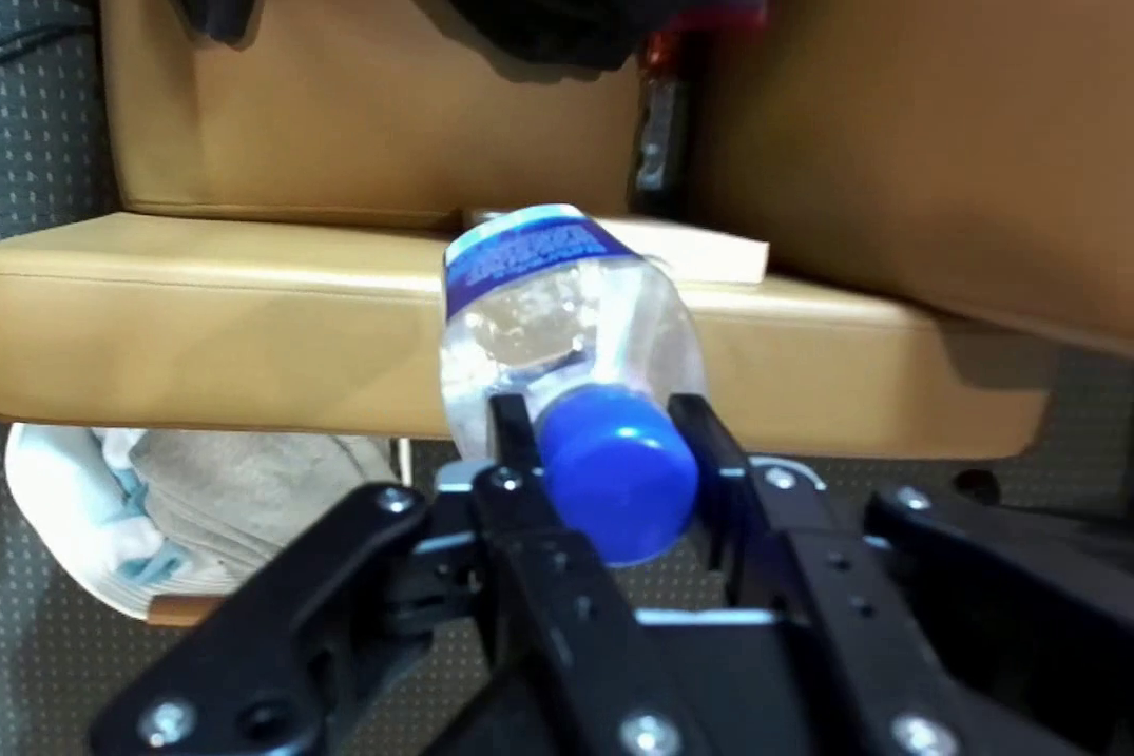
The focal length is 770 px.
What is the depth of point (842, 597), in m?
0.093
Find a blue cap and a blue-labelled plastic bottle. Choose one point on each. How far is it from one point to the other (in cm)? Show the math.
Blue cap: pixel (622, 482), depth ≈ 14.6 cm
Blue-labelled plastic bottle: pixel (564, 324), depth ≈ 17.9 cm
Offset in the image plane ≈ 3.3 cm
Depth offset = 17.9 - 14.6 = 3.3 cm
Total distance = √(offset in the image plane² + depth offset²) = √(3.3² + 3.3²) = 4.7 cm
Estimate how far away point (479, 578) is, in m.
0.121
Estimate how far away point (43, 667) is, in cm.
125.0
